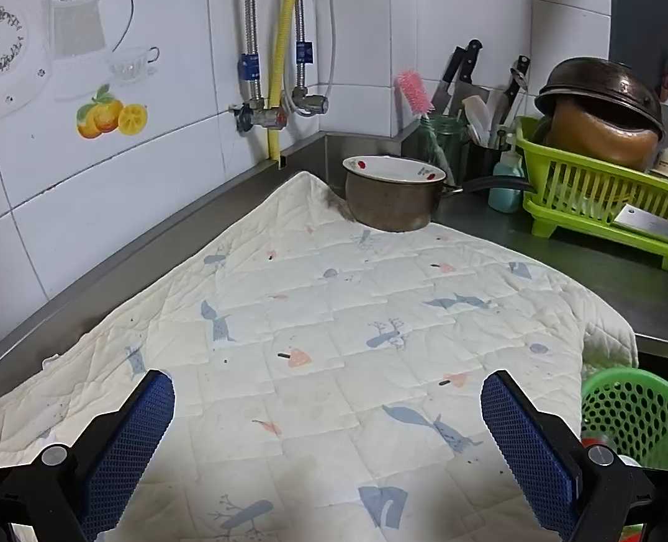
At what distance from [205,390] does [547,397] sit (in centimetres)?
36.6

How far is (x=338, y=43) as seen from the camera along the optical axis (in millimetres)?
670

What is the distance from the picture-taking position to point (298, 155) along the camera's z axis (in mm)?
697

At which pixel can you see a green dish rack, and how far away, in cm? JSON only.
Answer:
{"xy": [609, 200], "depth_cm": 54.1}

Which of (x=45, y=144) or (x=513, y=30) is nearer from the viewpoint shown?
(x=45, y=144)

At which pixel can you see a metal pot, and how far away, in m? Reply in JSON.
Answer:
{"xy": [392, 193], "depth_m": 0.603}

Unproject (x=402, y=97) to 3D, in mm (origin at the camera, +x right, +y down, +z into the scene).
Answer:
(145, -365, 737)

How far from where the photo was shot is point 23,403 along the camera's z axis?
25.4 centimetres

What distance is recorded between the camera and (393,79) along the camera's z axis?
689mm

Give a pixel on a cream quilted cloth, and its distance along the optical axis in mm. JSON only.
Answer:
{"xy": [324, 361], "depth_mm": 411}

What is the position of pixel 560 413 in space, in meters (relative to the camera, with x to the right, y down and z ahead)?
(0.236, 0.150, 0.329)

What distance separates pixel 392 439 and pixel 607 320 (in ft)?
1.201

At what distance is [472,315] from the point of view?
46.5 centimetres

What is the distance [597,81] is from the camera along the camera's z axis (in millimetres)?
467

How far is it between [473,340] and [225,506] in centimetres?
32.3

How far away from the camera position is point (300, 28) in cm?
55.8

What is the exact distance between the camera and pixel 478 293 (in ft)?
1.643

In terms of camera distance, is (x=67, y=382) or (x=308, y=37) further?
(x=308, y=37)

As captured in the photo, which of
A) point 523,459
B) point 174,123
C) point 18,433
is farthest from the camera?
point 174,123

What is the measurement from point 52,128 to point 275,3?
43.8cm
